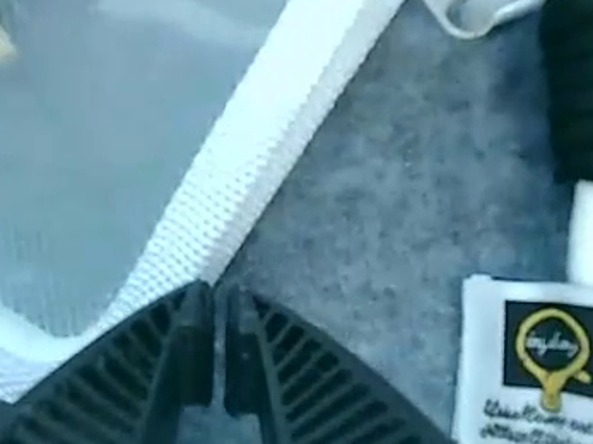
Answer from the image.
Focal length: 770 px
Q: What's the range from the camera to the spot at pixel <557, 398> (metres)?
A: 0.128 m.
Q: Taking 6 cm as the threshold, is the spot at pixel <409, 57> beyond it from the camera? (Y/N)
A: Y.
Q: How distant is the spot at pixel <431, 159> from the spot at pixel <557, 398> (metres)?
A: 0.045 m.
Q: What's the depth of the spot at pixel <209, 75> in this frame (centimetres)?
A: 13.7 cm.
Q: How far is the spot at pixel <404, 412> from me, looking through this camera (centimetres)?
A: 9.8 cm.
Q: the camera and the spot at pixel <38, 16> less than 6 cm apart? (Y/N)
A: N.
